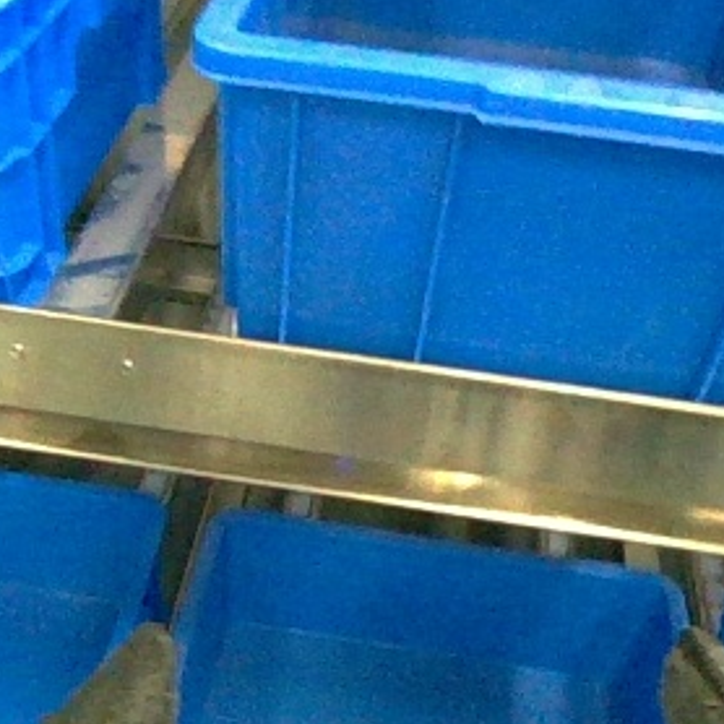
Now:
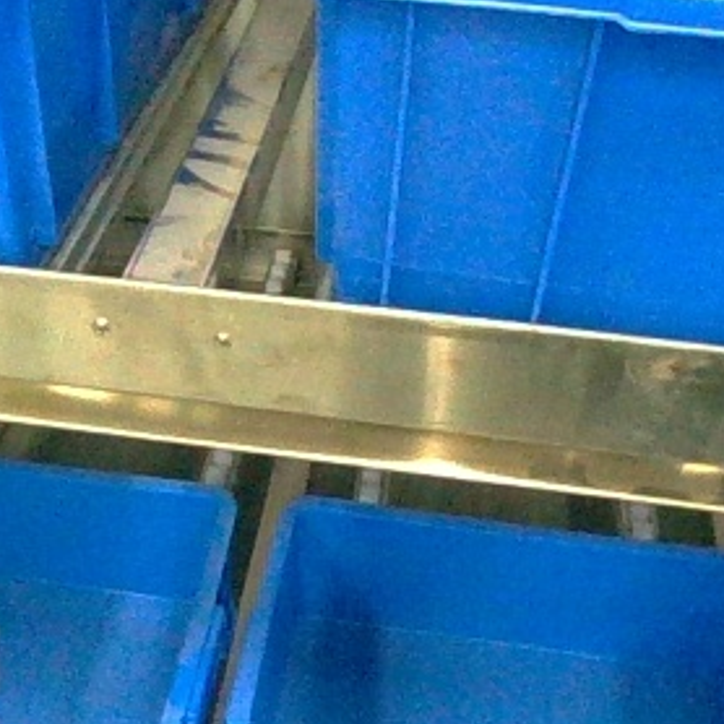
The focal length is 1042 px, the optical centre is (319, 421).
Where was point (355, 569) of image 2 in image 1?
[280, 574]
